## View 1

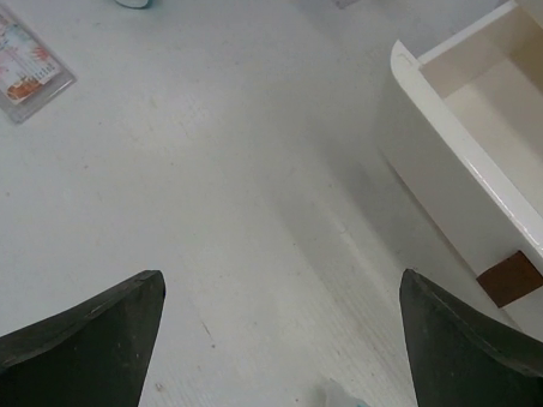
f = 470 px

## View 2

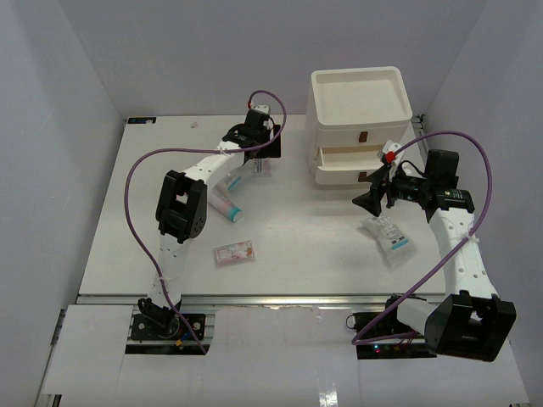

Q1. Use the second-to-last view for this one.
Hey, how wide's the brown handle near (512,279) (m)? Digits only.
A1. 0.021

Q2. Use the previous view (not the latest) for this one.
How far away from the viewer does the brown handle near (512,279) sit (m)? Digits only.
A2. 0.237

